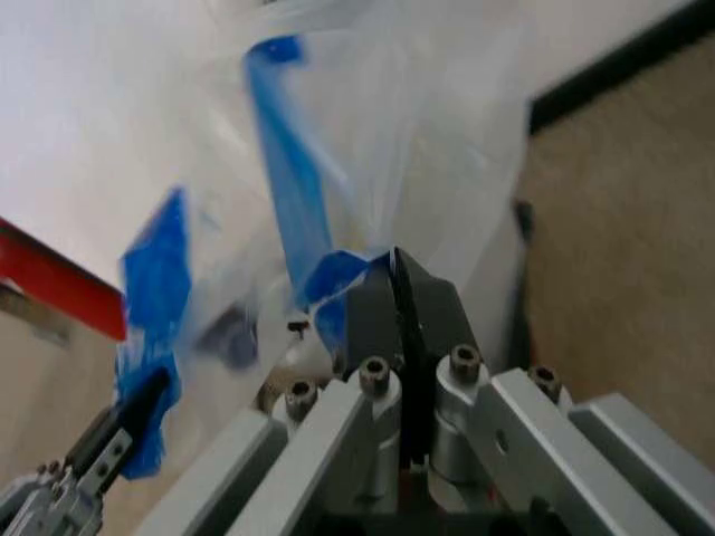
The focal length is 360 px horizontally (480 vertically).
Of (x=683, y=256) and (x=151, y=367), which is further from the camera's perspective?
(x=683, y=256)

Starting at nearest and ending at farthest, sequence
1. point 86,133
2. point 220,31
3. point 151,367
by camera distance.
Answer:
point 151,367
point 220,31
point 86,133

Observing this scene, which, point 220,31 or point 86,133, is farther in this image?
point 86,133

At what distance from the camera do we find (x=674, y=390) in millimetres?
359

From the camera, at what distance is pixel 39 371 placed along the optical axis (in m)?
1.58

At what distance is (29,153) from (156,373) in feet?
2.00

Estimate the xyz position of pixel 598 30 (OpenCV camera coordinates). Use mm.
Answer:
(318, -235, 468)

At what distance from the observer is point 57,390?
144.3 cm

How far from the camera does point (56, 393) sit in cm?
143.6

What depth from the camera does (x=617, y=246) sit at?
1.457 feet

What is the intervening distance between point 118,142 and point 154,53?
164 millimetres

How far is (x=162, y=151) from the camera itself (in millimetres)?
607

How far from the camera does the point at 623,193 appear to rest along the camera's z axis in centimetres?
46.2

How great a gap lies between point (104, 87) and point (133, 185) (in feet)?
0.50

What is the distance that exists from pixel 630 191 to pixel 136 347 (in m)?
0.56

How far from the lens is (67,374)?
4.739 feet

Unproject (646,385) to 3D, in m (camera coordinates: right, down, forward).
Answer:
(0.303, 0.090, 0.373)
